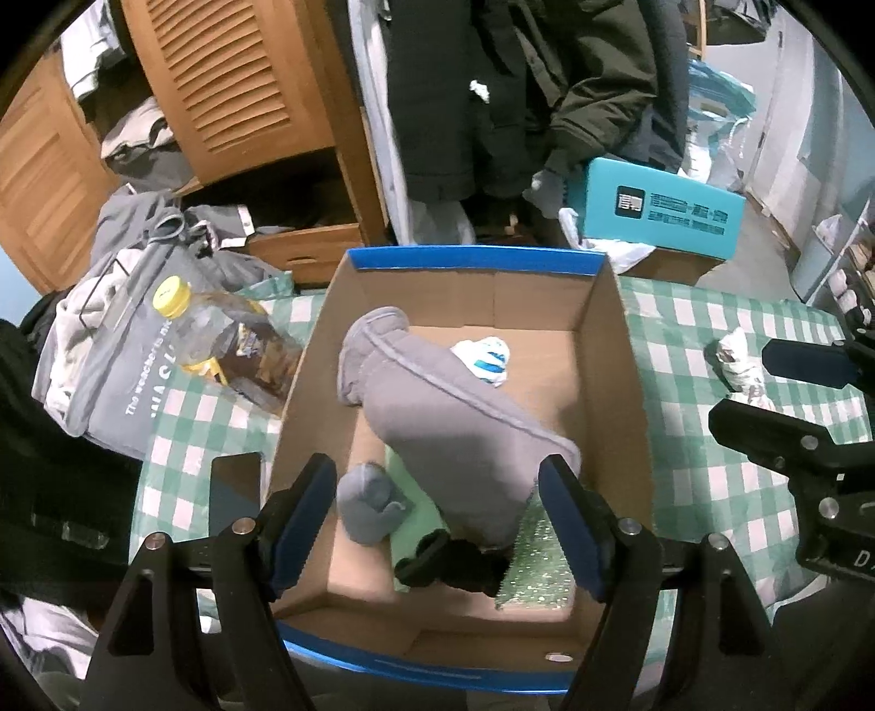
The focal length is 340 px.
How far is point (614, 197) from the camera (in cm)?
42.2
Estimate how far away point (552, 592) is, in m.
0.210
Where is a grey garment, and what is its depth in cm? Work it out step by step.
Pixel: (469, 445)
Edges: (409, 472), (480, 380)
Apparent size = √((480 - 409)² + (472 - 380)²) = 116 px
True size ≈ 9.0 cm
Depth = focal length · true size / apparent size = 340 · 9.0 / 116 = 26.4 cm
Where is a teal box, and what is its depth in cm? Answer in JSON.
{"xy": [621, 200], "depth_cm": 42.3}
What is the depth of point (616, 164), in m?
0.386
